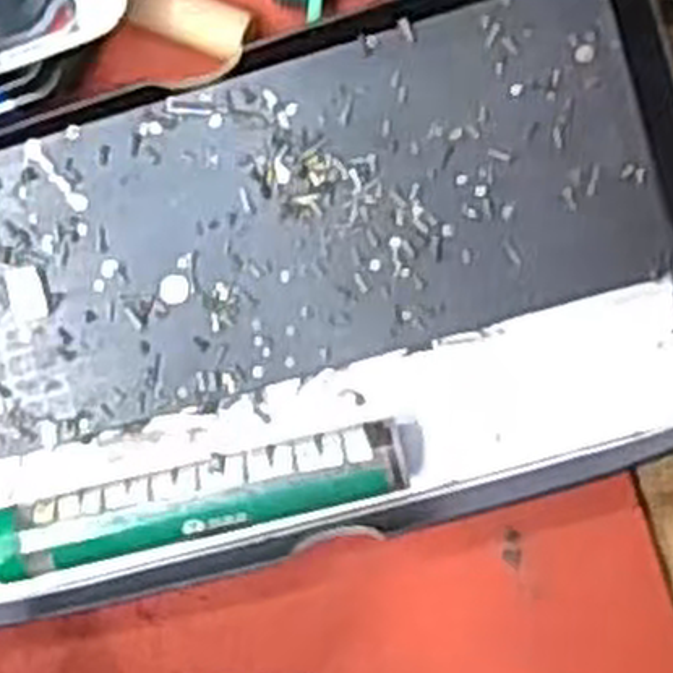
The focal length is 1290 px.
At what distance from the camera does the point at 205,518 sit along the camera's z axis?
0.908ft

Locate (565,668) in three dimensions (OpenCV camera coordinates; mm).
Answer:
(52, 75, 294)

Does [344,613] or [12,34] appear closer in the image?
[12,34]

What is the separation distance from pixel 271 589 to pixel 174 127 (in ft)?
0.35

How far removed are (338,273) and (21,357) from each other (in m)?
0.07

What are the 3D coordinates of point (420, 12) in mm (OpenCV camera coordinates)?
(17, -68, 277)

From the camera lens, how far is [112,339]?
282 mm

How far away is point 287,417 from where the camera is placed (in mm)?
291

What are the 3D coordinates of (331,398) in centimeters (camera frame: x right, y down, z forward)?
(-0.1, 1.4, 29.1)

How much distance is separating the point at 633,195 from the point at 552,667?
0.11 m

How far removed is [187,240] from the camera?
280mm

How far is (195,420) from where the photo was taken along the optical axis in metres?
0.30

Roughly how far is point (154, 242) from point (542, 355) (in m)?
0.09

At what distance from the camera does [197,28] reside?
0.29 m

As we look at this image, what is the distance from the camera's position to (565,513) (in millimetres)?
293

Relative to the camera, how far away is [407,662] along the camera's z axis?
0.974 feet

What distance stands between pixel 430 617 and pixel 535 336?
68 millimetres

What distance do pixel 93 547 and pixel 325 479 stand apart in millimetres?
53

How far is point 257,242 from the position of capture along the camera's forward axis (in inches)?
11.01
